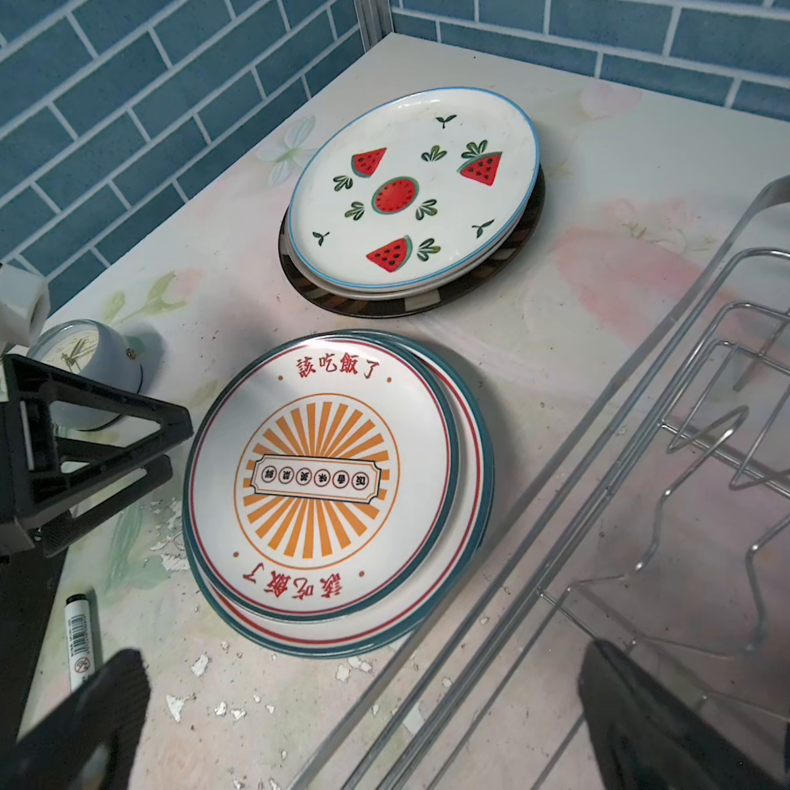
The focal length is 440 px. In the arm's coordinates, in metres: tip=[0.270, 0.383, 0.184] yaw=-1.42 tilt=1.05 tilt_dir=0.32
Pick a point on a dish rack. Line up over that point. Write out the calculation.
Dish rack: pixel (764, 465)
Spot straight below the gripper: (439, 694)
Error right in the picture ≈ 0.187 m
Error up in the picture ≈ 0.099 m
Picture right, in the arm's axes = (cos(yaw), sin(yaw)) = (cos(-1.42), sin(-1.42)) = (0.150, -0.989)
Picture up, in the arm's axes = (-sin(yaw), cos(yaw)) = (0.989, 0.150)
Move = error right · picture right + error up · picture up = 0.187 · (0.150, -0.989) + 0.099 · (0.989, 0.150) = (0.126, -0.170) m
Goal = tip + move = (0.270, 0.383) + (0.126, -0.170) = (0.396, 0.213) m
Distance to move = √(0.126² + (-0.170)²) = 0.212 m
Already lined up (within 0.02 m)? 0.212 ≥ 0.02, so no
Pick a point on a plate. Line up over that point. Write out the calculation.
Plate: pixel (413, 190)
Spot straight below the gripper: (439, 694)
Error right in the picture ≈ 0.019 m (measured in the arm's xy plane; from this camera angle, the point appears left of the landing spot)
Error up in the picture ≈ 0.340 m
Picture right, in the arm's axes = (cos(yaw), sin(yaw)) = (cos(-1.42), sin(-1.42)) = (0.150, -0.989)
Picture up, in the arm's axes = (-sin(yaw), cos(yaw)) = (0.989, 0.150)
Move = error right · picture right + error up · picture up = 0.019 · (0.150, -0.989) + 0.340 · (0.989, 0.150) = (0.339, 0.032) m
Goal = tip + move = (0.270, 0.383) + (0.339, 0.032) = (0.609, 0.415) m
Distance to move = √(0.339² + 0.032²) = 0.341 m
Already lined up (within 0.02 m)? 0.341 ≥ 0.02, so no
